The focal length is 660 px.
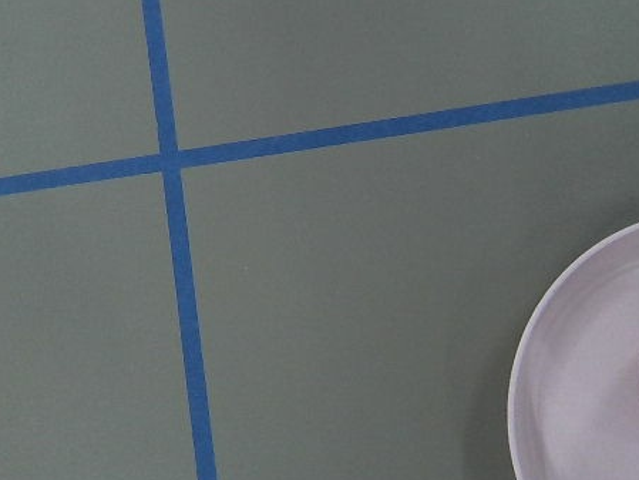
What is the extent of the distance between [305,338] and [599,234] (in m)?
0.17

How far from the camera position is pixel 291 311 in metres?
0.35

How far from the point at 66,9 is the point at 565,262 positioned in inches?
12.21

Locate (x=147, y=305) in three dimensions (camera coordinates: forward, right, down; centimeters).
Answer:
(35.6, -9.2, 3.5)

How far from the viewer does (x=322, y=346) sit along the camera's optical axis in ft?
1.14

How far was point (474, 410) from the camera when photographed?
0.34 m

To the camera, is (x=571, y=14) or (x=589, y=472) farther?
(x=571, y=14)

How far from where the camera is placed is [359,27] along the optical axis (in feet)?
1.21

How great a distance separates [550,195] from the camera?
1.150 feet

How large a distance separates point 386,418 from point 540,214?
0.14 m

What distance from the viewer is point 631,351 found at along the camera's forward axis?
332 millimetres

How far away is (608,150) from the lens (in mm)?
352

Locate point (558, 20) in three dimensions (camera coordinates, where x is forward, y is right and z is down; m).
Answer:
(0.362, 0.131, -0.120)

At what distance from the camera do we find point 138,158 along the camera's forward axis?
0.37 metres

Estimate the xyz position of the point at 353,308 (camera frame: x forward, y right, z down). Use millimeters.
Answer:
(350, 18, 36)

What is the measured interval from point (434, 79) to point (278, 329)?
16.0 centimetres

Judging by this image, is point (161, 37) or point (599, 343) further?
point (161, 37)

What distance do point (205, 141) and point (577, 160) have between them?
0.659 feet

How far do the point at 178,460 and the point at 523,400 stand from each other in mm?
179

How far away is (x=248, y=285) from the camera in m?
0.35
